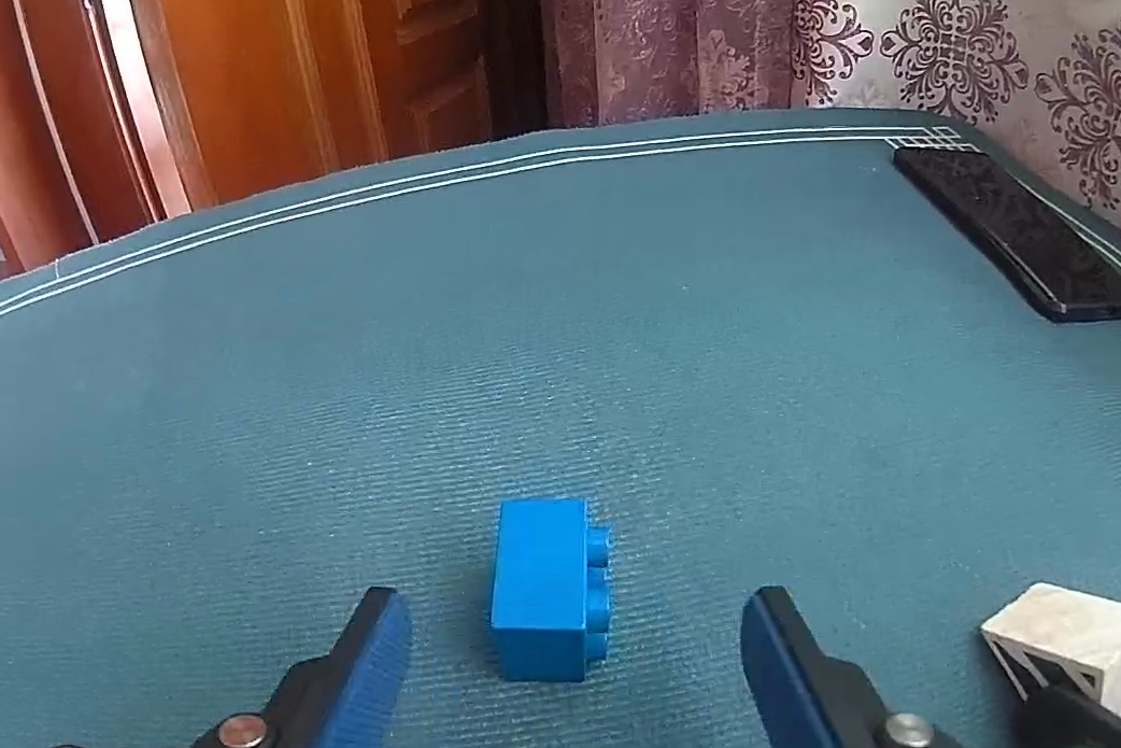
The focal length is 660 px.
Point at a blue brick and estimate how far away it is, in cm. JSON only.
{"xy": [548, 605], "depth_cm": 13.2}
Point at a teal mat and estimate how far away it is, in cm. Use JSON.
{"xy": [158, 449], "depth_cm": 20.7}
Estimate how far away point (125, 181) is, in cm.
88.6
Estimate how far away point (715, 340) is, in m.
0.228
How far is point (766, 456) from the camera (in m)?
0.191
